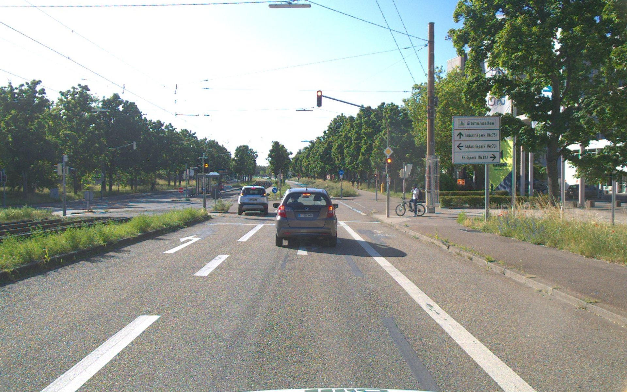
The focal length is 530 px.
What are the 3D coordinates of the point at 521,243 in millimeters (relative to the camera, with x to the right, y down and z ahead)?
(5689, 1354, 14779)

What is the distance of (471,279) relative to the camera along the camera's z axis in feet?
30.1

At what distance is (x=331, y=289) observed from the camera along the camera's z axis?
805 centimetres

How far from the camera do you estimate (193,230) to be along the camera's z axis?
19.2 meters

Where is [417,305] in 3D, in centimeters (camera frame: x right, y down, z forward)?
(132, 144, 706)

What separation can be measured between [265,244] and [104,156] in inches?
2398

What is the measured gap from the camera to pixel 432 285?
8.49m

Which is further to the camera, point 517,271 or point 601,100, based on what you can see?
point 601,100

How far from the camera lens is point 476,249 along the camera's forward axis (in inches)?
502

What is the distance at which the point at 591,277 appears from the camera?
29.5 feet

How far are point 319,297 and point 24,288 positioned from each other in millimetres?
4363

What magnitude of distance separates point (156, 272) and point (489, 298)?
18.6ft

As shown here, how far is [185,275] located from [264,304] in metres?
2.70

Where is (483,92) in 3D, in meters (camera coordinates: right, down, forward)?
(7.07, -4.10, 22.67)

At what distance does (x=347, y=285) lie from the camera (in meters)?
8.44

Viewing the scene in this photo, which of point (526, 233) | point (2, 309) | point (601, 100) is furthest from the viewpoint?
point (601, 100)

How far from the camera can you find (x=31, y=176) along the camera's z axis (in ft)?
204

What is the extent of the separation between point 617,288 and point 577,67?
15.7 m

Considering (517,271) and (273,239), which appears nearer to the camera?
(517,271)

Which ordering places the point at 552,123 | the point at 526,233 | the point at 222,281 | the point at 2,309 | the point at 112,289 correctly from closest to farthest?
the point at 2,309 → the point at 112,289 → the point at 222,281 → the point at 526,233 → the point at 552,123

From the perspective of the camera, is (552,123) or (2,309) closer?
(2,309)

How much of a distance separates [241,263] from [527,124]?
1642cm

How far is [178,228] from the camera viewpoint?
19.5 meters
